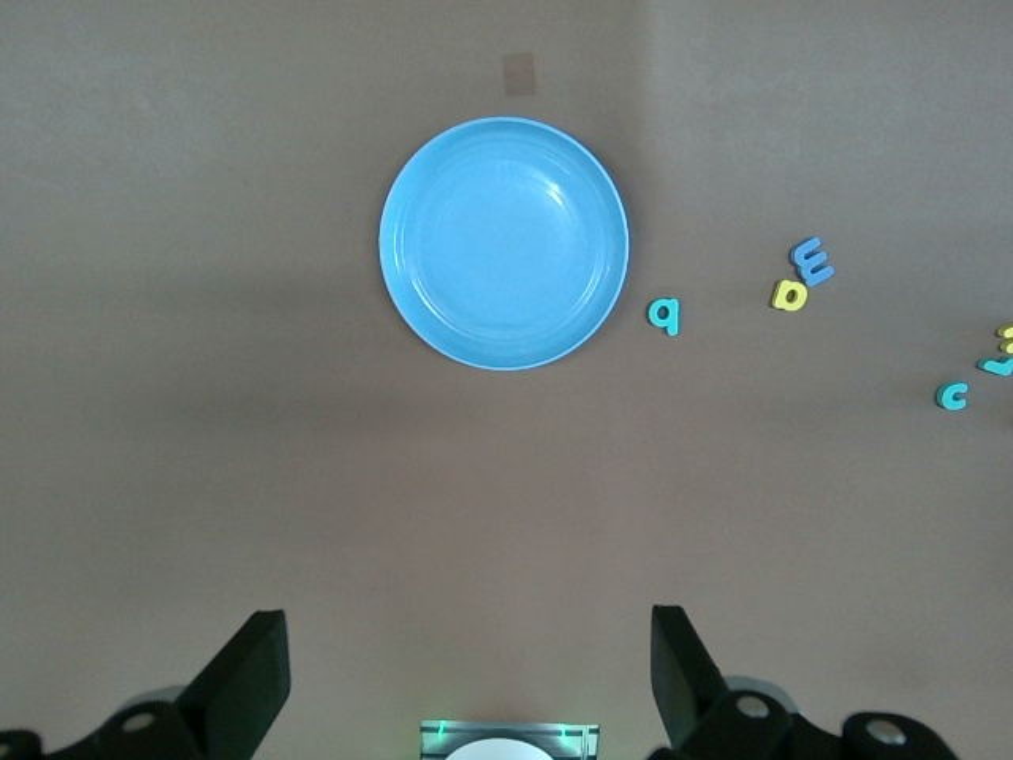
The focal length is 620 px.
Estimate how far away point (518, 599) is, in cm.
61.3
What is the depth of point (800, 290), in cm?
51.3
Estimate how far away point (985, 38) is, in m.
0.456
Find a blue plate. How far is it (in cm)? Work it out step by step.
Location: (504, 236)
Endpoints: (504, 117), (504, 369)
Apparent size = 369 - 117 = 252 px
True size: about 19.7 cm
Distance = focal length * true size / apparent size = 620 * 19.7 / 252 = 48.5 cm
